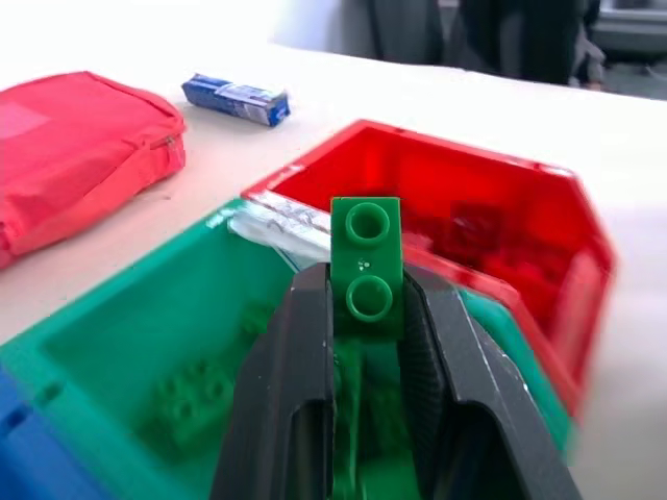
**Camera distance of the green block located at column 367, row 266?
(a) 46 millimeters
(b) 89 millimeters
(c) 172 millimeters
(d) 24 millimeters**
b

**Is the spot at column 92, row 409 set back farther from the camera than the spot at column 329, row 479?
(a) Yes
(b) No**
a

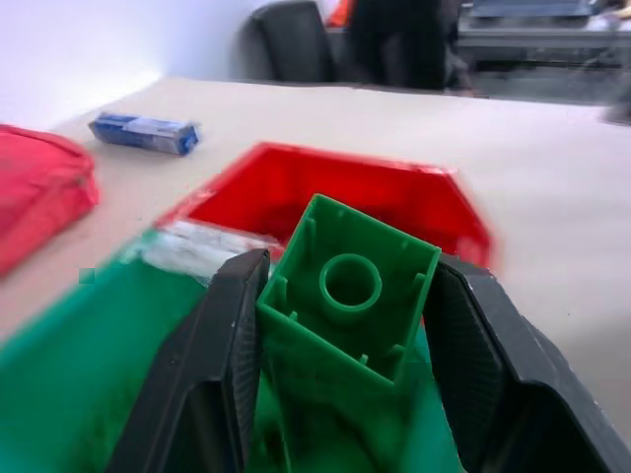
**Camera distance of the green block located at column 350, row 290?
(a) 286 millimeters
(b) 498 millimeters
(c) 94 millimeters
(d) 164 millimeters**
c

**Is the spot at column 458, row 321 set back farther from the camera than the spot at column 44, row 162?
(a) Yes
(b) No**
b

